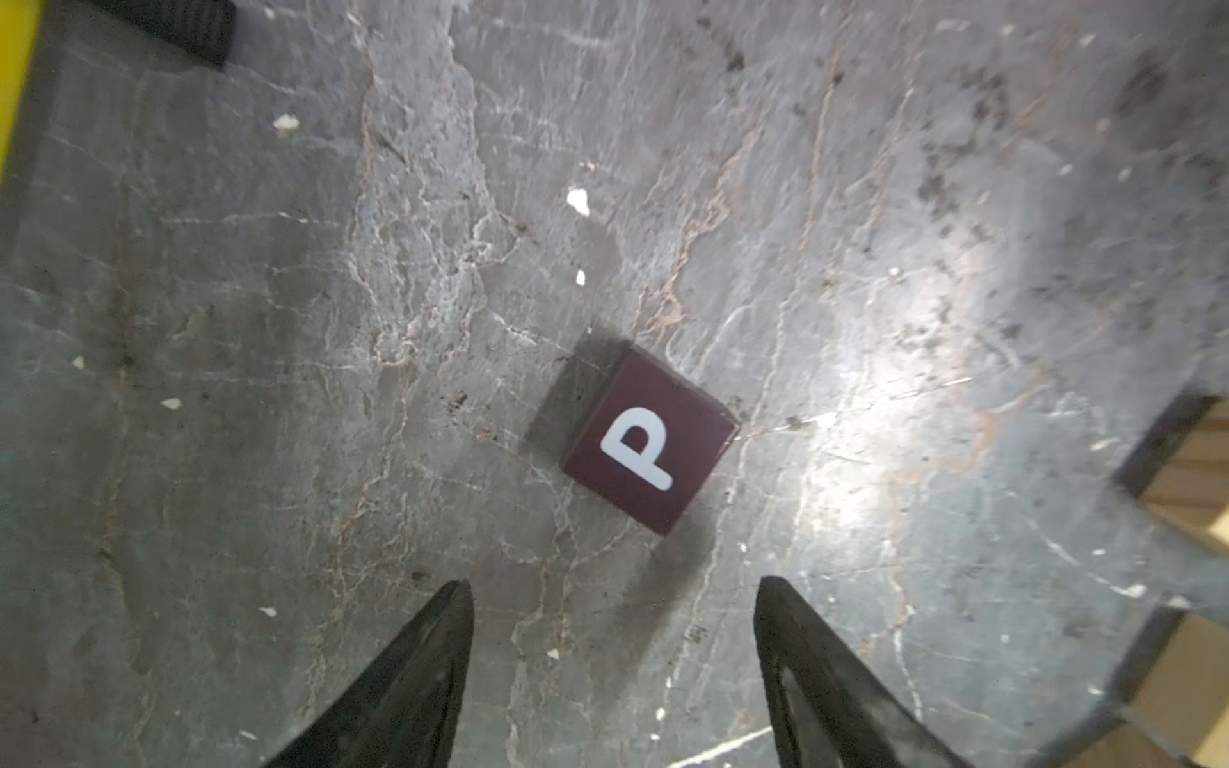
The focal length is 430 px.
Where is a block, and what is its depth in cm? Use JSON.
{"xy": [659, 433], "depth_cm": 9.2}
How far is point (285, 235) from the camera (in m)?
0.102
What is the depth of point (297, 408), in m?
0.108
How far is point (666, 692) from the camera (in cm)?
11.9
